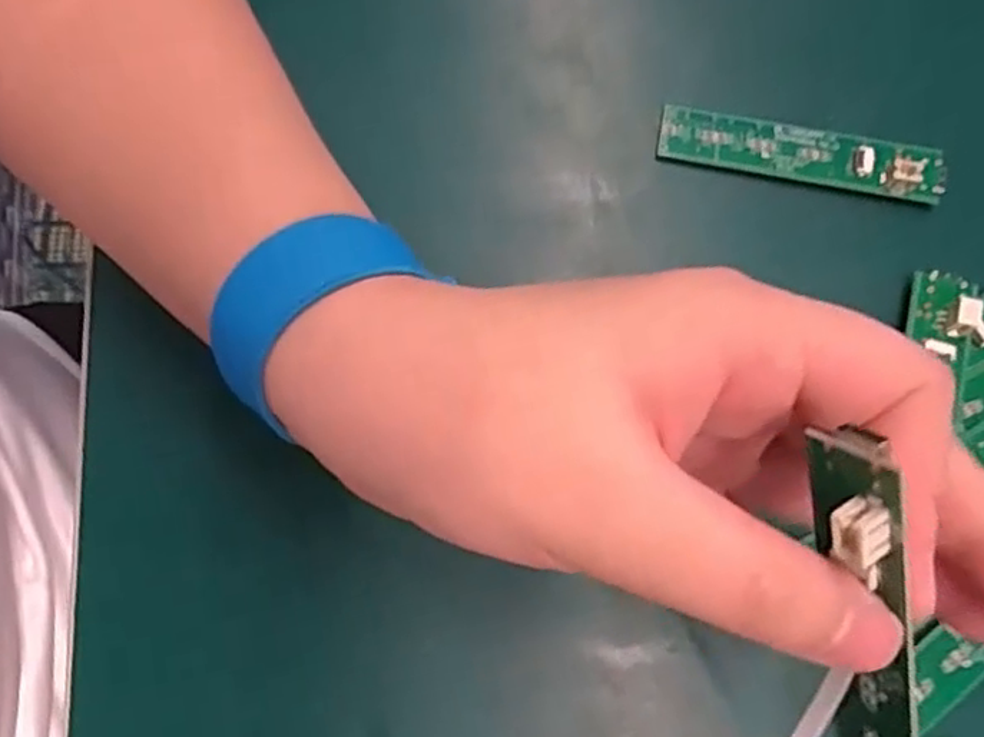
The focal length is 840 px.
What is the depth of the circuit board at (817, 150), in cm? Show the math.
Endpoints: (659, 132), (945, 181)
True size ~ 8.6 cm
Apparent size = sqrt((945 - 659)**2 + (181 - 132)**2) = 290 px
Distance from the camera = focal length * true size / apparent size = 840 * 8.6 / 290 = 24.9 cm
